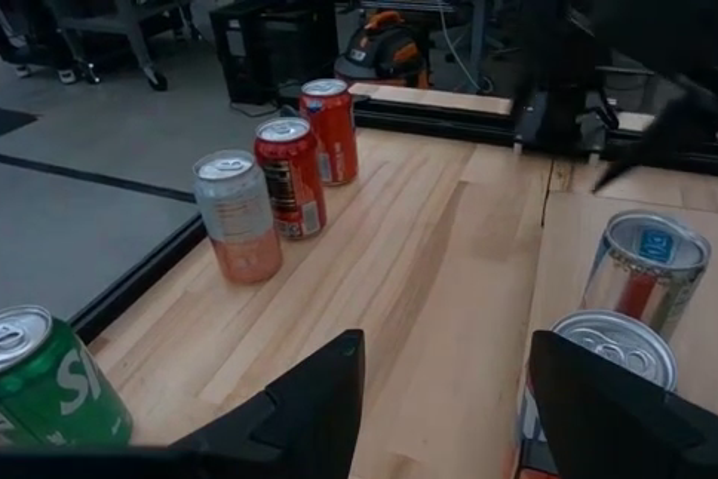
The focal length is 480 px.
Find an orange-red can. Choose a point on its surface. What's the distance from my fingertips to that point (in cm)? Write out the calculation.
Where the fingertips would meet: pixel (452, 355), depth ≈ 11.0 cm
Orange-red can: pixel (327, 98), depth ≈ 56.6 cm
Forward = object depth - fingertip depth = 56.6 - 11.0 = 45.6 cm
Right of the fingertips ≈ -10.6 cm
Down from the fingertips ≈ -22.3 cm
Total distance = sqrt(forward^2 + right^2 + down^2) = sqrt(45.6^2 + (-10.6)^2 + (-22.3)^2) = 51.9 cm
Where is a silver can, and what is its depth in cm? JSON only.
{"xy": [653, 254], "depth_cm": 24.5}
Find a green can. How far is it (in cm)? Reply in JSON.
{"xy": [27, 380], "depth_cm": 27.2}
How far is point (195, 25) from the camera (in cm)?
365.6
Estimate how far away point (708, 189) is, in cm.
62.0
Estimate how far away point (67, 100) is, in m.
3.081
